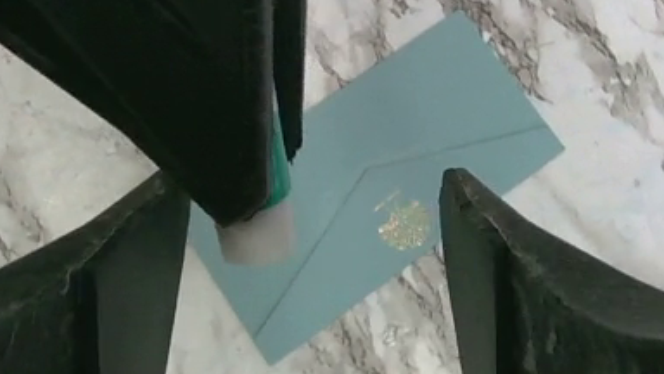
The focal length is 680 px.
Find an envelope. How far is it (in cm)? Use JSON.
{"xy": [441, 106], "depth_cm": 42.5}
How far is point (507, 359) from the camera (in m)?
0.089
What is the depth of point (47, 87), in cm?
41.7
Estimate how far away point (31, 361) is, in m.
0.073
